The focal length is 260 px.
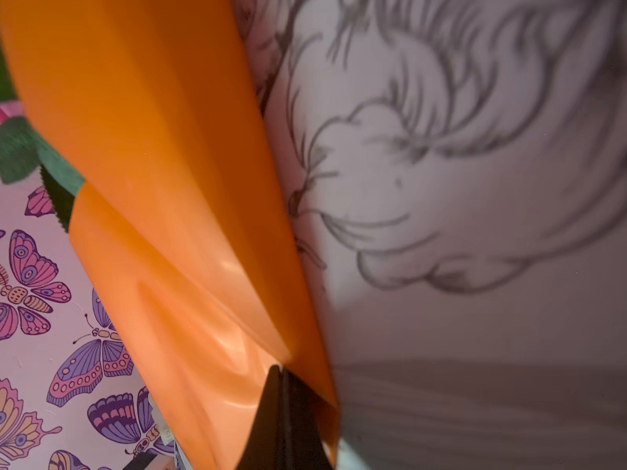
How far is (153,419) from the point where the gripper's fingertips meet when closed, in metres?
0.797

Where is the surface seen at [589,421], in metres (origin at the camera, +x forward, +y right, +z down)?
(0.042, 0.038, 0.024)

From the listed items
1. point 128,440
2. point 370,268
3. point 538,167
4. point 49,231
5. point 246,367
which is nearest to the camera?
point 538,167

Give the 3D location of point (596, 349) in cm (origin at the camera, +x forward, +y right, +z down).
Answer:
(4.0, 3.6, 1.4)

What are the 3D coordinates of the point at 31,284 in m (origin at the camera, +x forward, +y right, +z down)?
(0.505, -0.612, 0.101)

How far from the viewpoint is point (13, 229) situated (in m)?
0.489

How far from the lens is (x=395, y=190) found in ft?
0.173

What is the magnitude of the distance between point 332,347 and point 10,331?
0.767 metres

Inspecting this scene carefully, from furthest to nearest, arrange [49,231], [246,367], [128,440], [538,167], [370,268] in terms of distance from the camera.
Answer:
[128,440] → [49,231] → [246,367] → [370,268] → [538,167]

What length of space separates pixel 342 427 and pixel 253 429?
0.033 meters

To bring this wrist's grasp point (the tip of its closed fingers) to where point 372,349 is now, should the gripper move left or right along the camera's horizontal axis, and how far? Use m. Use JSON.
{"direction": "right", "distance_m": 0.027}

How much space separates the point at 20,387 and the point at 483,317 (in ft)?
2.714

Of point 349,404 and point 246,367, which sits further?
point 246,367

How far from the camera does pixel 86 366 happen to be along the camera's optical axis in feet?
1.848

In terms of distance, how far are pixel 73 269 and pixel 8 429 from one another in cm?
31.3

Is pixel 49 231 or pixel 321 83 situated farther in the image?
pixel 49 231

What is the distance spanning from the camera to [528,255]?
0.042m

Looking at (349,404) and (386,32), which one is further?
(349,404)

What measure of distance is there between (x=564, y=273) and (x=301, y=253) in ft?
0.175

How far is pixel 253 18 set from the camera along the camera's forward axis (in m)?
0.064

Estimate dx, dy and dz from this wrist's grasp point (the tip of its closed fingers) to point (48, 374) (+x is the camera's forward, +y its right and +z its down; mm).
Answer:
(423, -566, 239)

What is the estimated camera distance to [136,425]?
0.626 m

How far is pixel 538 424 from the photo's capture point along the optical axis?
0.047 m

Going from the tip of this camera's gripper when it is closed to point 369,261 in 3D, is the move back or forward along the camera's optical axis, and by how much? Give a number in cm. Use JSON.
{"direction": "back", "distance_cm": 3.3}

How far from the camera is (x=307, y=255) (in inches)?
3.01

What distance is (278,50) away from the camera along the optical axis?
0.062 metres

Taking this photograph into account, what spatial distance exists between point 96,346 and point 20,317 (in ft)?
0.524
